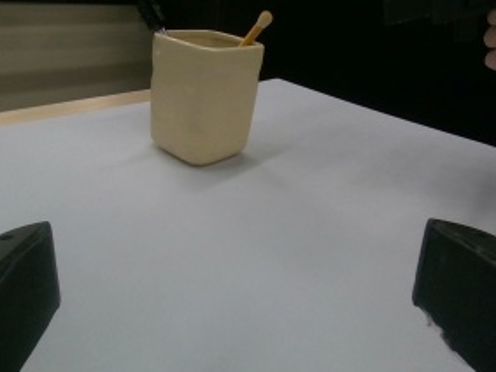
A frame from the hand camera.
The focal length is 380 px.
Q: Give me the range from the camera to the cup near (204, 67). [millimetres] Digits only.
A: 315
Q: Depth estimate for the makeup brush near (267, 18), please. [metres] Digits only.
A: 0.344
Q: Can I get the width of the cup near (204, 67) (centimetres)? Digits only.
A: 9.8
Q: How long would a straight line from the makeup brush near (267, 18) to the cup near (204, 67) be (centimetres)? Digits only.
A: 8.5
